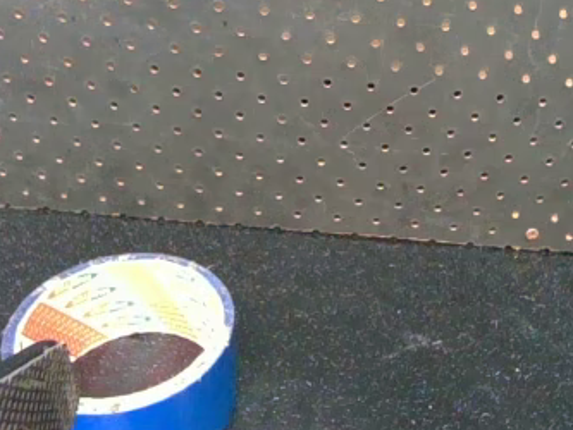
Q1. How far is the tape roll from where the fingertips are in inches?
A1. 8.8 inches.

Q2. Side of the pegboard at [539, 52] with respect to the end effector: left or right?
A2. Right.

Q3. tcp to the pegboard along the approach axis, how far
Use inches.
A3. 9.7 inches.

